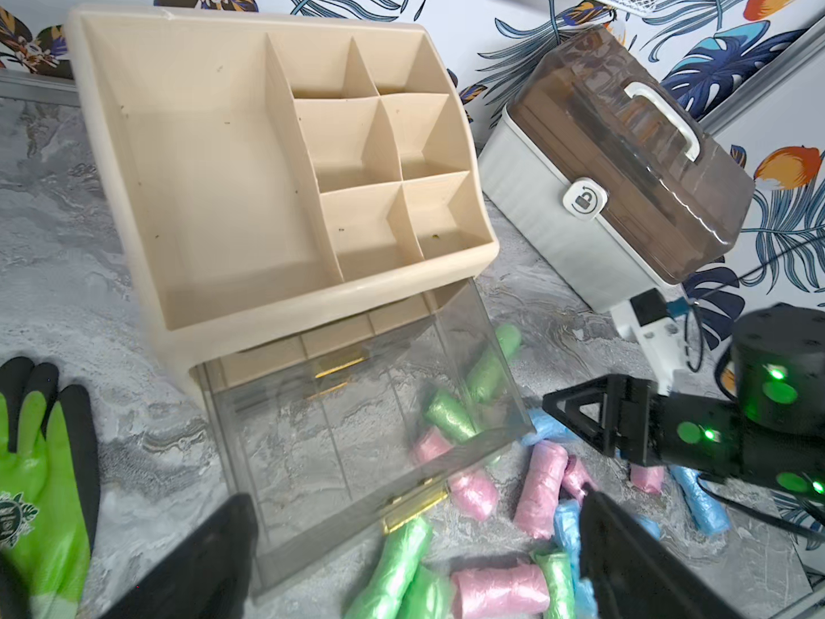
As shown by the wrist cam, the gripper reaches the green roll seen at (427, 601) in aim by moving down.
To aim directly at the pale-green crinkly plastic roll seen at (375, 608), the end effector must shift, in its own camera frame, down.
The side-to-side move that centers the gripper on the pale-green crinkly plastic roll seen at (375, 608) is 4.2 centimeters left.
The TCP must translate sideways to align with the green roll seen at (427, 601), by 0.6 centimeters right.
The side offset from the fingertips to the green work glove works out to 32.8 centimeters left.
